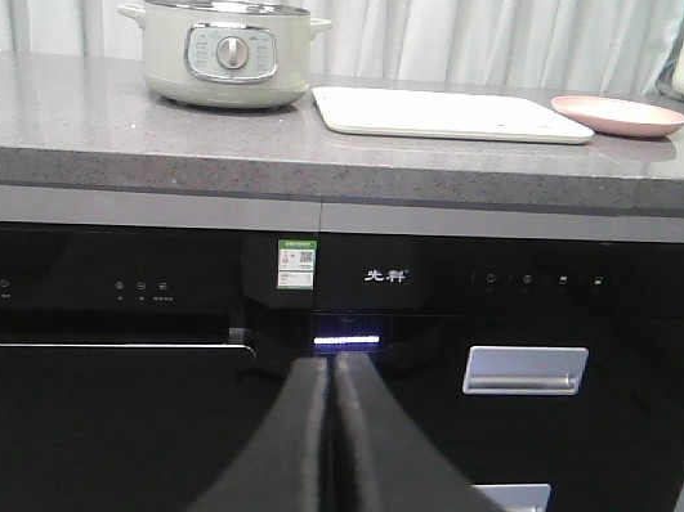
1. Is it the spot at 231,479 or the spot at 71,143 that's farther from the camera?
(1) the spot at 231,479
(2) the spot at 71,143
(2) the spot at 71,143
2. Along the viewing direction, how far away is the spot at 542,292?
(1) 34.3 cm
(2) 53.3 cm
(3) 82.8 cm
(3) 82.8 cm
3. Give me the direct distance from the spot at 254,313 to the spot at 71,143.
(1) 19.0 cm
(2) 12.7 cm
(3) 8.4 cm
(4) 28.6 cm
(4) 28.6 cm
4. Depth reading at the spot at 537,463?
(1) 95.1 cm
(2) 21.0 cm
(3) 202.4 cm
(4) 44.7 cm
(1) 95.1 cm
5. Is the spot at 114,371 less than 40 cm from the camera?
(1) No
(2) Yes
(1) No
